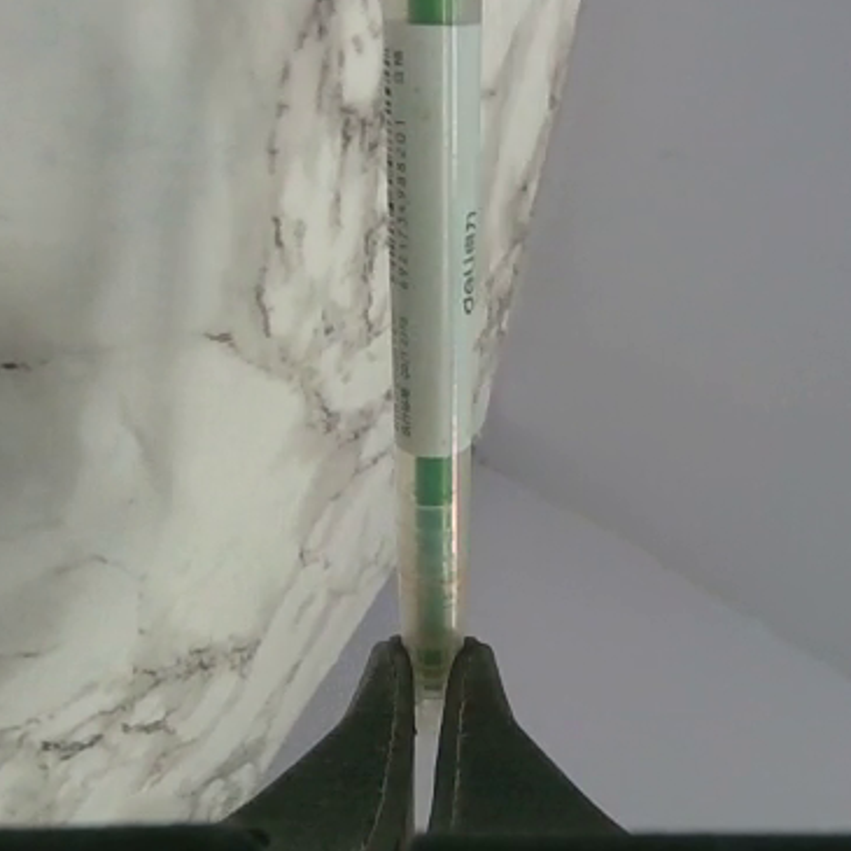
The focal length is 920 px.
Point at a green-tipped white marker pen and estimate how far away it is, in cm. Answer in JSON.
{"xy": [432, 10], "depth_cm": 9.3}
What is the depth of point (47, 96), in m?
0.096
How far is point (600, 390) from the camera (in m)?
0.445
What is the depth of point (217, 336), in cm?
16.2
